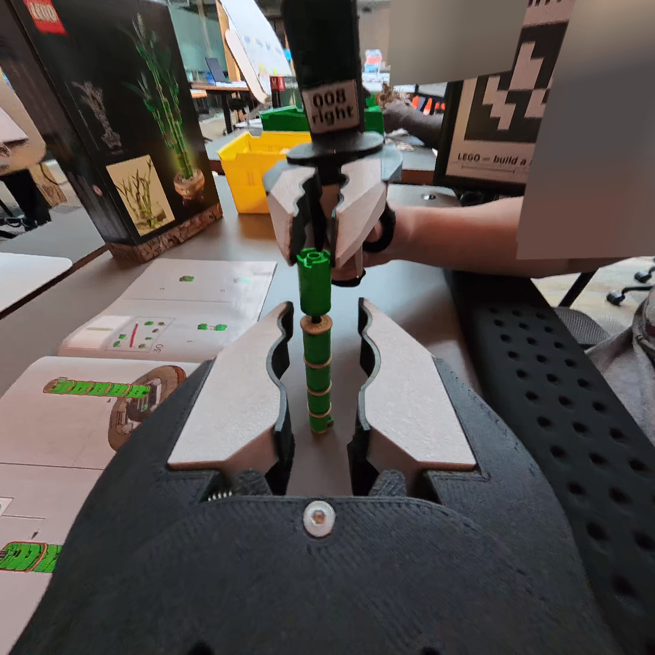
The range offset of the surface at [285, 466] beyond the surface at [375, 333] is 8.5 cm.
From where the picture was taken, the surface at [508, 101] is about 49.0 cm away.
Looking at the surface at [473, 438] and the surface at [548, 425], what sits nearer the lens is the surface at [473, 438].
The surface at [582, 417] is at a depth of 20.0 cm.
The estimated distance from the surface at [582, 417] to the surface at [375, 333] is 20.1 cm.
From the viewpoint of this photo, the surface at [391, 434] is 6.9 cm away.
